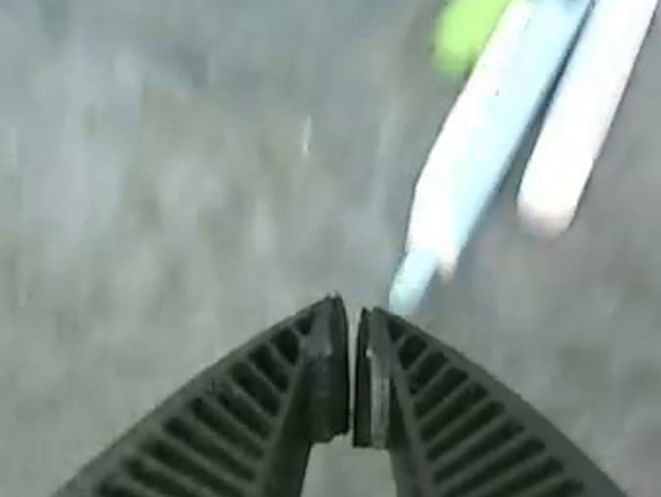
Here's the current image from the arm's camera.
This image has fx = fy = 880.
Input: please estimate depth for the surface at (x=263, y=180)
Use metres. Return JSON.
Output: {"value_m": 0.158}
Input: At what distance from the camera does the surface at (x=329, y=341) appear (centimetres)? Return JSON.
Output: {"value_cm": 12.0}
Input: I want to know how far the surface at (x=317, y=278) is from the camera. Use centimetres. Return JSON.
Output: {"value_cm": 15.7}
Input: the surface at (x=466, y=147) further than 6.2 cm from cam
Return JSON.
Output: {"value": true}
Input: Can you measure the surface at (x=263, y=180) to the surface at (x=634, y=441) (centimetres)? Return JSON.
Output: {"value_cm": 8.2}
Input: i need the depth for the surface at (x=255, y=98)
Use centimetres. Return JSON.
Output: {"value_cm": 16.0}
